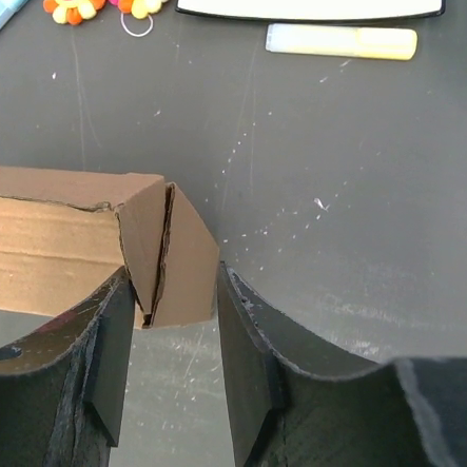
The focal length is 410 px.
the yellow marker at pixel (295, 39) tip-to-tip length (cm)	11.6
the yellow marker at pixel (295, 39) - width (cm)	2.2
